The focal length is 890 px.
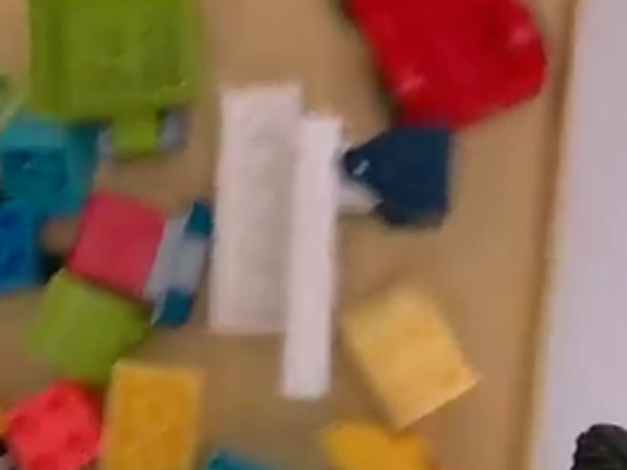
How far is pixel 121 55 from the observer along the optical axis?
35.2 cm

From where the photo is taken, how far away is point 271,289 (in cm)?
33.7

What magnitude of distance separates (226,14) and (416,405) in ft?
0.597

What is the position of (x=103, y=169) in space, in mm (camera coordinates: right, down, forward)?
(-89, -28, 370)

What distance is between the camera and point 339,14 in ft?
1.211

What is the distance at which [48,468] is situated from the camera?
0.328 m

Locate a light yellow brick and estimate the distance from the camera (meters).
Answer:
(407, 357), 0.318 meters

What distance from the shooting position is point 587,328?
0.330 meters

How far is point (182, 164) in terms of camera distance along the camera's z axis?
368 mm

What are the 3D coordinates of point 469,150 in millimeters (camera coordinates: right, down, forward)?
(60, -33, 348)

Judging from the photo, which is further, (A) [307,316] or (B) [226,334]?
(B) [226,334]

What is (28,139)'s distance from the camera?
13.82 inches

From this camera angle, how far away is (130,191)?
368mm

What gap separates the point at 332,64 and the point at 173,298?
11.6cm

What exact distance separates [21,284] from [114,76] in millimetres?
93

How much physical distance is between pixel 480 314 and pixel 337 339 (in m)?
0.054

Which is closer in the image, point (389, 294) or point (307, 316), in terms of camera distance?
point (307, 316)
